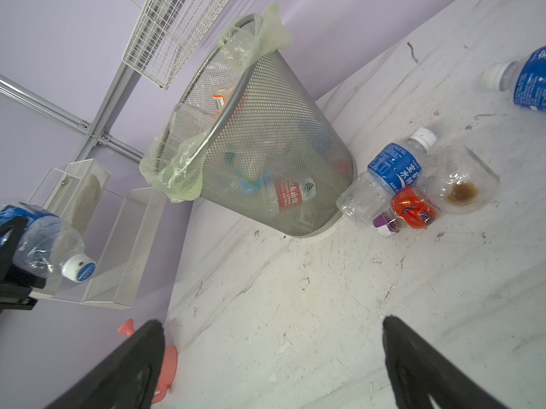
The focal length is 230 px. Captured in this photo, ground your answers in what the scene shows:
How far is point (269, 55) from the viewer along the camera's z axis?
0.26 m

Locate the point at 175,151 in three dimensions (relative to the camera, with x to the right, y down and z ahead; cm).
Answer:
(-18.0, -9.2, 42.0)

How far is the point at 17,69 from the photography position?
60.1 centimetres

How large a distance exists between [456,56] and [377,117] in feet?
0.47

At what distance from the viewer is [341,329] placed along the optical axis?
0.35 m

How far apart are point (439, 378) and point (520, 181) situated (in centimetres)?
33.1

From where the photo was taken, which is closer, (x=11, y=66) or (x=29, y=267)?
(x=29, y=267)

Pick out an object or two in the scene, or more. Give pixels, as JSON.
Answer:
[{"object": "squashed clear bottle", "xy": [460, 182]}]

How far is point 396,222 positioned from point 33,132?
968 millimetres

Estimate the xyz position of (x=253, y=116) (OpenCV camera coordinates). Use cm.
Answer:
(-2.2, -9.3, 25.7)

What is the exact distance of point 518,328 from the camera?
236 millimetres

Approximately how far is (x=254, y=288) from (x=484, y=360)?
14.75 inches

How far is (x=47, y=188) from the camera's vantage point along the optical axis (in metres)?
0.65

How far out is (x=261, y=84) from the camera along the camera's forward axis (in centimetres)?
25.3

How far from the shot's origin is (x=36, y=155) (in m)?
0.66

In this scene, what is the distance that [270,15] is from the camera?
0.26 metres

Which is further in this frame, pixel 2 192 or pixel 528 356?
pixel 2 192
